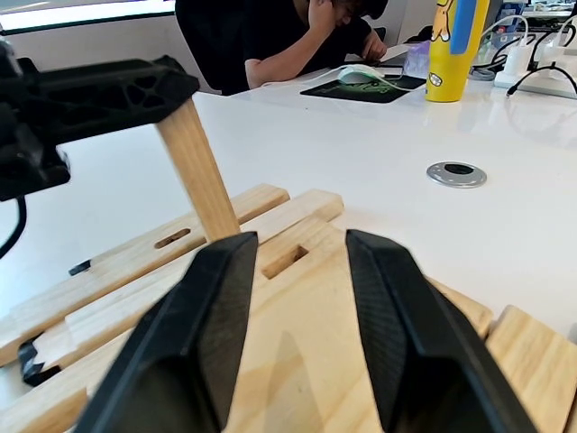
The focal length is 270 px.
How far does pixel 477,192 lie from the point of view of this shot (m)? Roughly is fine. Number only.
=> 0.27
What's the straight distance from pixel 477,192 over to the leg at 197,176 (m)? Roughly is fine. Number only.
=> 0.26
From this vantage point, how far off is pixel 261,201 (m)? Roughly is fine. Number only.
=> 0.26
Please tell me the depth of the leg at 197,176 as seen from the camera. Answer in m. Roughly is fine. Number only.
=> 0.16
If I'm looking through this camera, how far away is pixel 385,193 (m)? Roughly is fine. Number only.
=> 0.28
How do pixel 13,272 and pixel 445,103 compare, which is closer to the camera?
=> pixel 13,272
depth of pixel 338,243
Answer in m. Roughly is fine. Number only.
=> 0.19
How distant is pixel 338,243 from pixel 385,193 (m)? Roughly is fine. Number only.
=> 0.12
